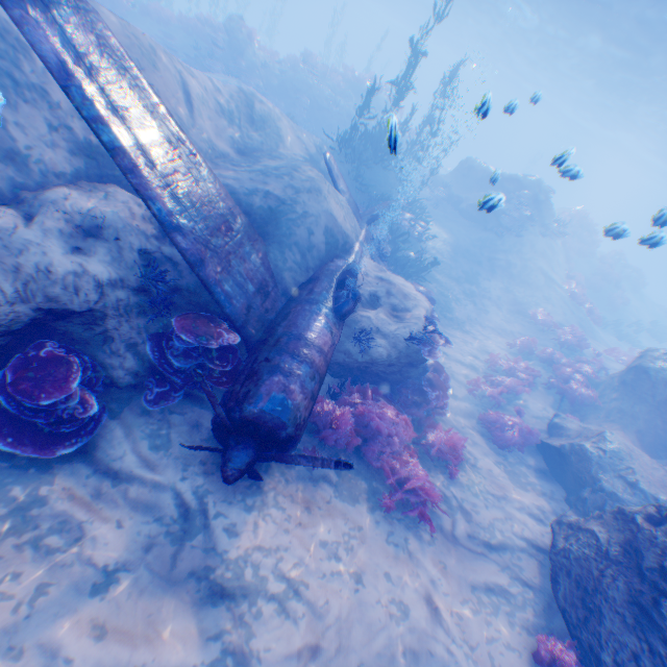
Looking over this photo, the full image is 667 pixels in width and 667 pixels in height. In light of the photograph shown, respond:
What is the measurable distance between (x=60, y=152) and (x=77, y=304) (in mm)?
3365

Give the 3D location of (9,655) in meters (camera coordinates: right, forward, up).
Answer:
(-3.15, 3.24, -3.13)

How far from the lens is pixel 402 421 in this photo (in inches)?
313

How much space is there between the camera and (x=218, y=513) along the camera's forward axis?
5.08m

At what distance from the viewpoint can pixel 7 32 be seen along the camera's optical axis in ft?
18.4

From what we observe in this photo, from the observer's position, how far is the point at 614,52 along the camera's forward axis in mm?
22266

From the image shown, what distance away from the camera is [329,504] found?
19.7ft

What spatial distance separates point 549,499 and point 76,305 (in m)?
11.2

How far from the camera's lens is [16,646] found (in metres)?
3.30

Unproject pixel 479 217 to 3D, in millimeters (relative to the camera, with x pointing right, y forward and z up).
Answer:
(9467, 21562, 7513)

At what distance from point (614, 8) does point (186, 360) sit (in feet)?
90.7

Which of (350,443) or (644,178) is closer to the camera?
(350,443)

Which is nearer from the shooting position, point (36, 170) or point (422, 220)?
point (36, 170)

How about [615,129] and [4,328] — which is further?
[615,129]

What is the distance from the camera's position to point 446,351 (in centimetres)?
1395

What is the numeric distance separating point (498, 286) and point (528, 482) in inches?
490

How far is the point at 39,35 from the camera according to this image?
4148 mm

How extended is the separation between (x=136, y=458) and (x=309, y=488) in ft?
9.49

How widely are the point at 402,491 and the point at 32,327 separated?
6729 millimetres

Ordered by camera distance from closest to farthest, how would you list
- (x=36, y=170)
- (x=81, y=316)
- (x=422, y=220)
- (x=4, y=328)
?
(x=4, y=328), (x=81, y=316), (x=36, y=170), (x=422, y=220)

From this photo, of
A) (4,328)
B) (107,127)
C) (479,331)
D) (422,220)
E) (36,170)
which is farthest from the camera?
(422,220)

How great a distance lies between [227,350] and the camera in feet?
19.2

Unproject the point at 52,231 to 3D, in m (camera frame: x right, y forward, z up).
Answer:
(-4.44, 5.27, 1.61)
